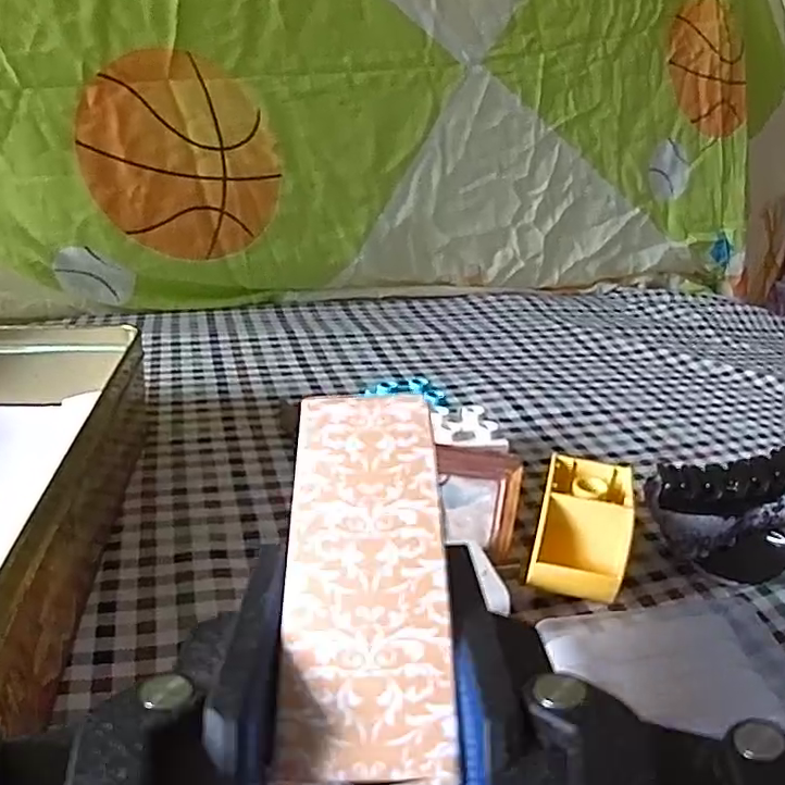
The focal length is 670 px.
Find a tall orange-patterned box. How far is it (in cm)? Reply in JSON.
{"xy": [365, 760], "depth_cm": 8.0}
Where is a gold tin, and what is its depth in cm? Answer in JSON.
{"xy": [9, 662], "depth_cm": 13.9}
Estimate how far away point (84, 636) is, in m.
0.195
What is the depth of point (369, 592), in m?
0.098
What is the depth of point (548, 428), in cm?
36.0
